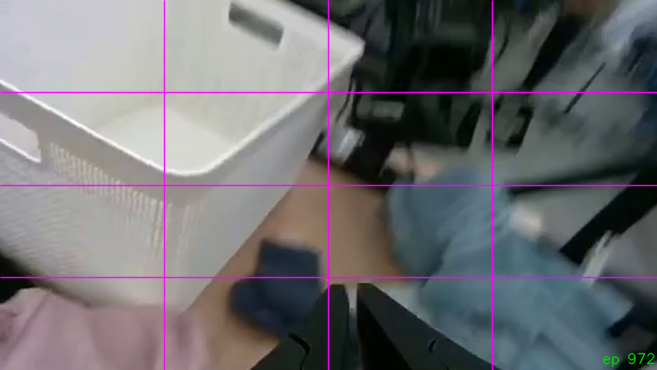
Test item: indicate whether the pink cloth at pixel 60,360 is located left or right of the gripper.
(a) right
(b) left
b
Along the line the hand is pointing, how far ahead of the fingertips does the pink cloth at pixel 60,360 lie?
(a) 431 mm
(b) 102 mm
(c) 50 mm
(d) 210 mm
b
